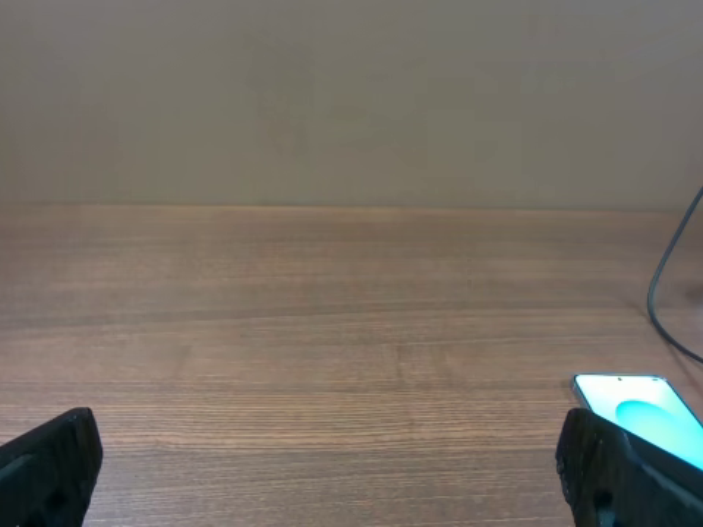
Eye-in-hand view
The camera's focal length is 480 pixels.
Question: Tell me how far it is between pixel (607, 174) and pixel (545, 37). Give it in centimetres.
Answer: around 21.2 centimetres

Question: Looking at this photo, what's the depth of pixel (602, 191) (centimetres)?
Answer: around 66.9 centimetres

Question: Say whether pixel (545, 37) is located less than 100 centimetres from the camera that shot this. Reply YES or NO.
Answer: YES

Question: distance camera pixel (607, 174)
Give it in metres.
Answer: around 0.657 metres

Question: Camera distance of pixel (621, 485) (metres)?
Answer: around 0.078 metres

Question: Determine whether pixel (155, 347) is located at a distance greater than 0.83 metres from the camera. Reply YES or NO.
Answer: NO

